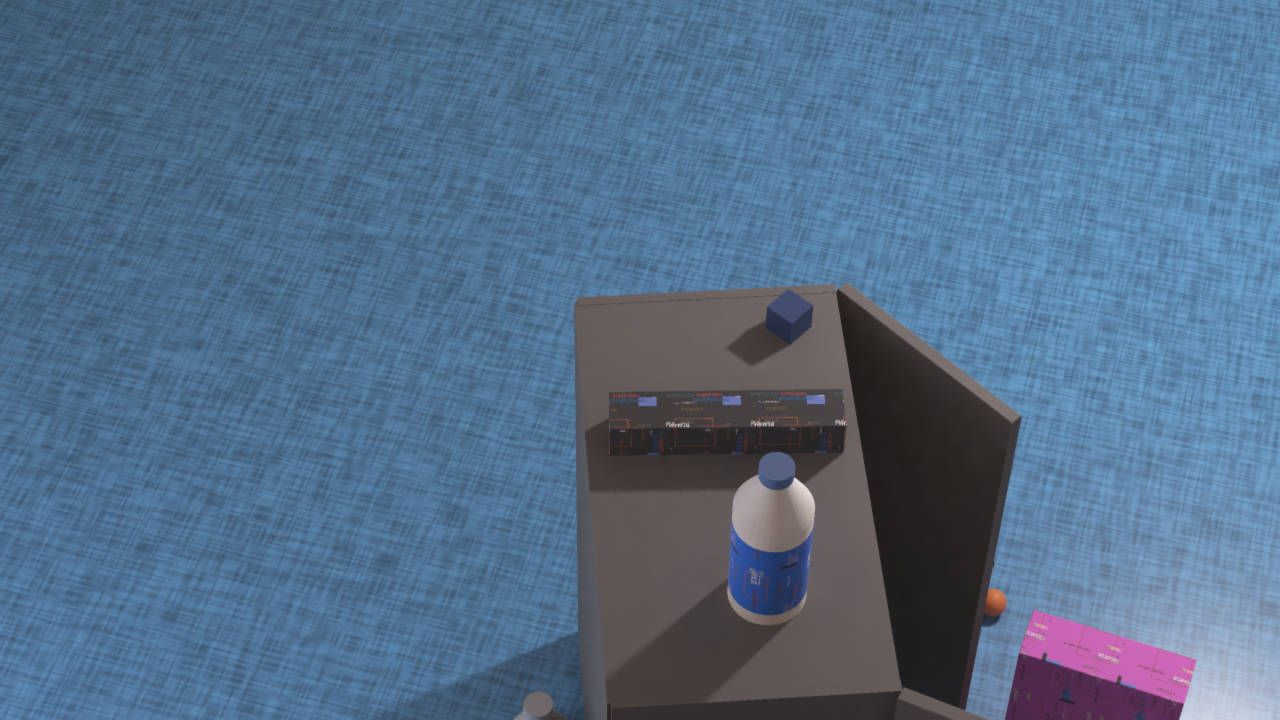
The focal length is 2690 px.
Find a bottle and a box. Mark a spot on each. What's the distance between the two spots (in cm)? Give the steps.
Bottle: at (770, 543), depth ≈ 224.0 cm
Box: at (727, 422), depth ≈ 242.5 cm
Gap across the image ≈ 10.1 cm
Depth gap = 242.5 - 224.0 = 18.5 cm
Straight-line distance = √(gap across the image² + depth gap²) = √(10.1² + 18.5²) = 21.1 cm
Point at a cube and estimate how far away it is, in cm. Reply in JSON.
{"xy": [789, 316], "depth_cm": 251.8}
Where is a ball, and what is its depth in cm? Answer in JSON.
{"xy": [995, 603], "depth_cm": 299.9}
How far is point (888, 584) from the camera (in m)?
2.820
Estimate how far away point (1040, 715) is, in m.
2.783
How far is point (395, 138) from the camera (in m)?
3.490
